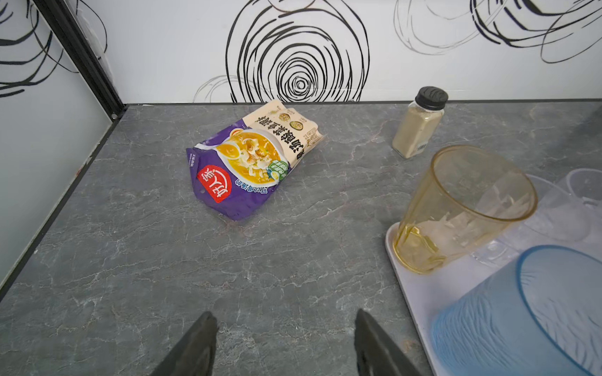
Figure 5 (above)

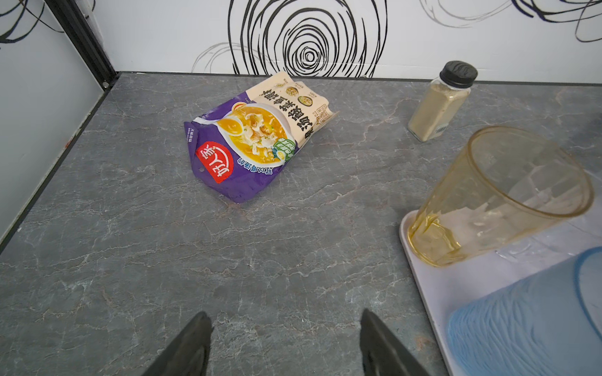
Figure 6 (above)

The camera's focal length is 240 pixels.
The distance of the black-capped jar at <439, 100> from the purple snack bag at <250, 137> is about 280 millimetres.
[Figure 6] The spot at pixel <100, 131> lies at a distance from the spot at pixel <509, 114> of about 721 millimetres.
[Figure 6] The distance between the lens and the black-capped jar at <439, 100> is 350 millimetres.
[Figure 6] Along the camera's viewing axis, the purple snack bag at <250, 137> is 360 millimetres out.
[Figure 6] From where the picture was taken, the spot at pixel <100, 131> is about 365 millimetres away.
